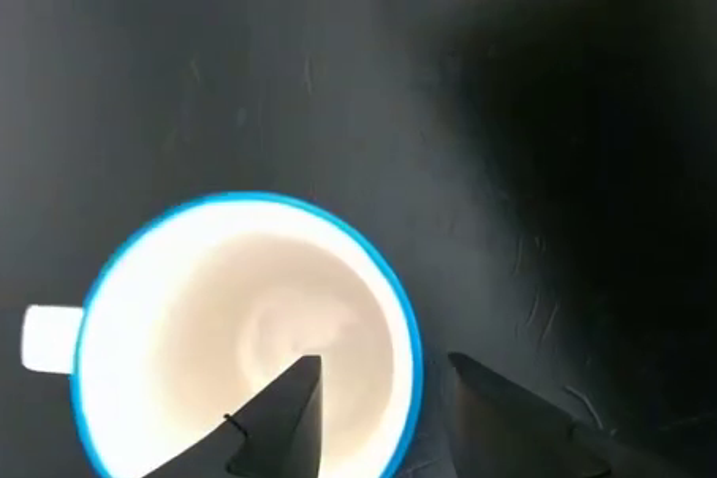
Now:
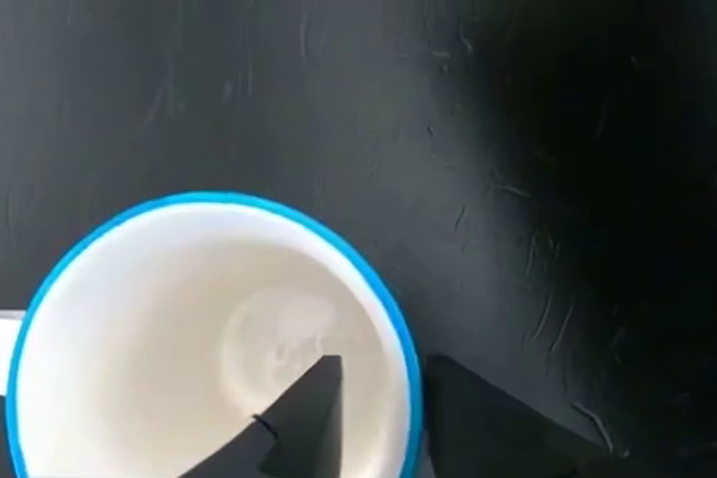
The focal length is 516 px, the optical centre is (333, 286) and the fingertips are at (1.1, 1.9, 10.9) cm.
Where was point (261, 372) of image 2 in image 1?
[278, 363]
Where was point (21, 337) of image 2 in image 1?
[81, 327]
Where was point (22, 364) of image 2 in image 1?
[83, 354]
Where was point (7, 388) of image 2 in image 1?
[72, 376]
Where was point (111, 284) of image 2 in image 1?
[155, 278]
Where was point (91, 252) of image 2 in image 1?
[139, 248]
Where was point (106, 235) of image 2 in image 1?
[150, 232]
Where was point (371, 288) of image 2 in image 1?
[385, 282]
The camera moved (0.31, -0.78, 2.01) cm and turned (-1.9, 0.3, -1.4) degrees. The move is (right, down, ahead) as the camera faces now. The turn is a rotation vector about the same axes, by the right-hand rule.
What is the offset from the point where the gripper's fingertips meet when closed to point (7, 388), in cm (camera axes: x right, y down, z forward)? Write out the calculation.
Same point in image 1: (72, 376)
Lens distortion: small
Corrected for the turn = (72, 376) rotated by (1.9, -0.3, 1.4) degrees = (68, 352)
Parallax in x = 68 - 7 = 61 px
Pixels from centre = 68 - 333 = -265 px
Depth = (focal length * move right - pixels from centre * move ahead) / parallax = (516 * 0.31 - (-265) * 2.01) / 61 = (159.96 - (-532.65)) / 61 = 692.61 / 61 = 11.4 cm
Right of the camera = (x - centre x) * depth / focal length = (7 - 333) * 11.4 / 516 = -7.2 cm
Down from the camera = (y - centre y) * depth / focal length = (388 - 286) * 11.4 / 516 = 2.3 cm
From the fingertips = (right, down, depth) - fingertips = (-7.2, 2.3, 11.4) - (1.1, 1.9, 10.9) = (-8.3, 0.4, 0.5) cm
Between the fingers? no
